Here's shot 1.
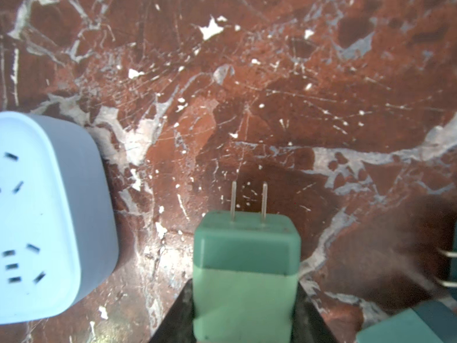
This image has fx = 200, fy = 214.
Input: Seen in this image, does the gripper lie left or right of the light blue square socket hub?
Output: right
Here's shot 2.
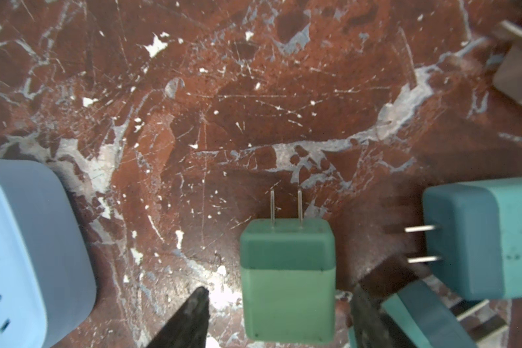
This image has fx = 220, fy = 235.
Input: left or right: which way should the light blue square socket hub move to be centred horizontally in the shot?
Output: right
